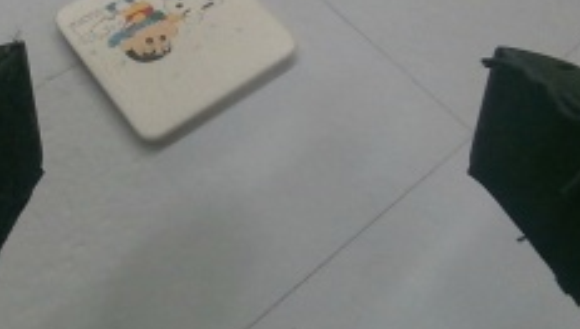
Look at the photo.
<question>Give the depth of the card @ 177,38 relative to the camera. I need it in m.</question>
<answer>0.161 metres.</answer>
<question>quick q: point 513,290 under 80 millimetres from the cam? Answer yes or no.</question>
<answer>No.</answer>
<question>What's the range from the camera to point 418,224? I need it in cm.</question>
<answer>15.2 centimetres.</answer>
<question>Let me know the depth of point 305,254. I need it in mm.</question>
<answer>144 millimetres.</answer>
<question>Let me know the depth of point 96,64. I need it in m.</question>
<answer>0.155 metres.</answer>
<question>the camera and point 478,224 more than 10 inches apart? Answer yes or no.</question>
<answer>No.</answer>
